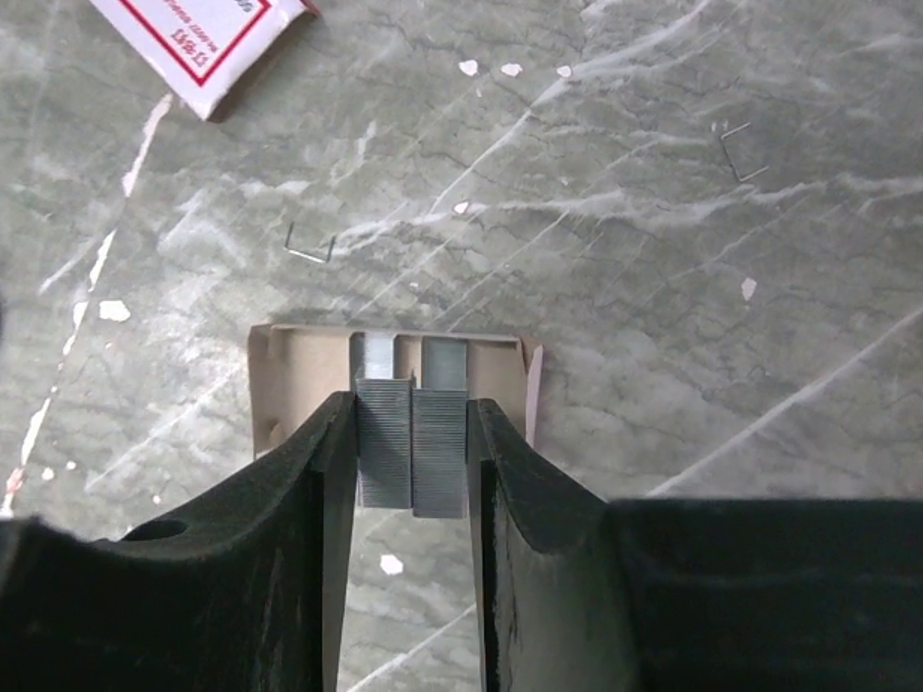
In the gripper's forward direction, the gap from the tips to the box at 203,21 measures 8 centimetres.
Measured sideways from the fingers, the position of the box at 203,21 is 5 centimetres to the left.
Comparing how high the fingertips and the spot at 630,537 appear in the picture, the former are higher.
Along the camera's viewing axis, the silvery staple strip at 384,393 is 15 centimetres out.
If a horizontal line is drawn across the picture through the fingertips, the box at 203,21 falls above it.
